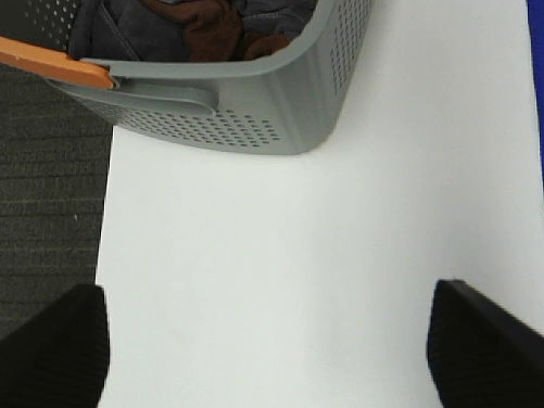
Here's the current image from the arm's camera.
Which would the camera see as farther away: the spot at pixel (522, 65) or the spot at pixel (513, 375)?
the spot at pixel (522, 65)
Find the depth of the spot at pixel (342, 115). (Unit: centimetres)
47.4 centimetres
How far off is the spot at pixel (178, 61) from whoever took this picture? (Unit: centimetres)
44.4 centimetres
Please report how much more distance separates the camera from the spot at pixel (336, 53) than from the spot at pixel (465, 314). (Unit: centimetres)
24.2 centimetres
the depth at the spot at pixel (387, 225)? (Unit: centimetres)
44.5 centimetres
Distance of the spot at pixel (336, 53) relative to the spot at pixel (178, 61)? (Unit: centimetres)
15.6 centimetres
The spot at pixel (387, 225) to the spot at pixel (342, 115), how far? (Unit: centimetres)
10.6 centimetres
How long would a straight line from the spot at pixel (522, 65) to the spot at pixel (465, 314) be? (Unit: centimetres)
41.6 centimetres
